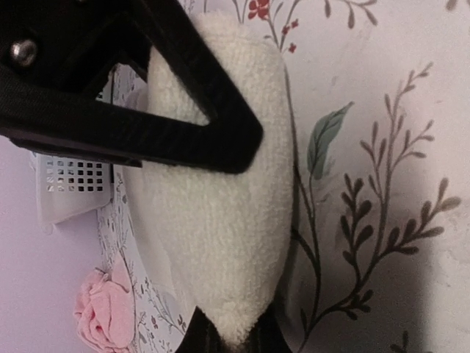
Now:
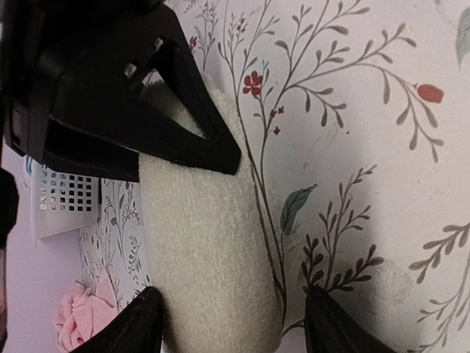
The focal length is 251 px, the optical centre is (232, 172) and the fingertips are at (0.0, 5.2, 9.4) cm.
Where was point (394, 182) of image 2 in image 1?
[462, 82]
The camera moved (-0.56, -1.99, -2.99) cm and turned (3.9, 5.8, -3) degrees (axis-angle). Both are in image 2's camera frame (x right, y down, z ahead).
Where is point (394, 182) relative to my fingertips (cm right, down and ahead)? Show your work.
Same point in image 1: (462, 82)
Lens distortion: too large to triangulate
Estimated depth ~ 7.9 cm
Right of the camera ~ 5.9 cm
Down from the camera ~ 0.3 cm
From the fingertips = (right, down, depth) - fingertips = (5.9, 0.3, 7.9) - (0.0, 5.2, 9.4) = (5.9, -4.9, -1.5) cm
Between the fingers? no
